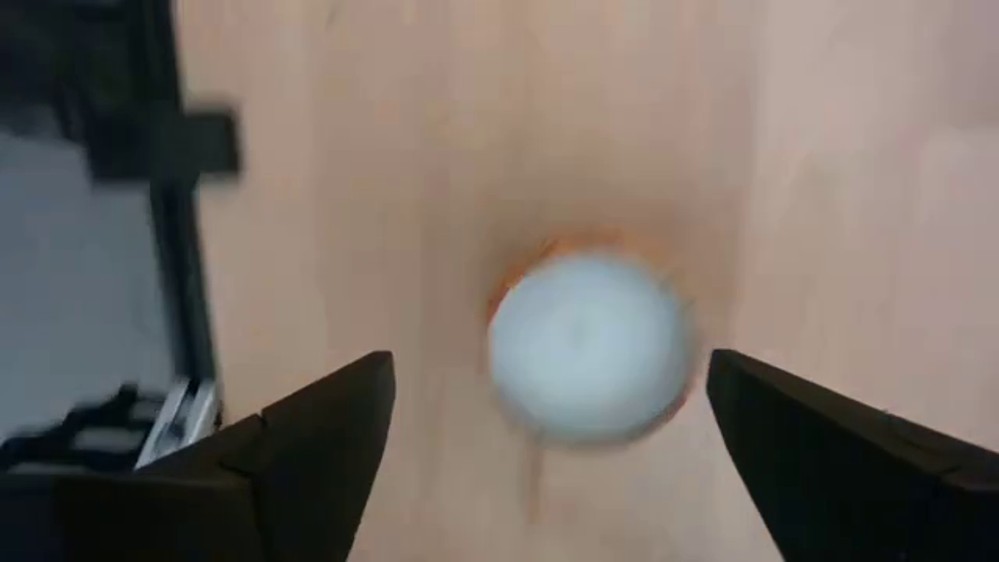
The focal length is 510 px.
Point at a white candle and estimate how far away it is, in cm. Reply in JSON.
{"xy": [590, 347], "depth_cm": 14.4}
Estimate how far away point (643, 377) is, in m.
0.144
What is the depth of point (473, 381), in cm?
18.5
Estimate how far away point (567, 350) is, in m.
0.145
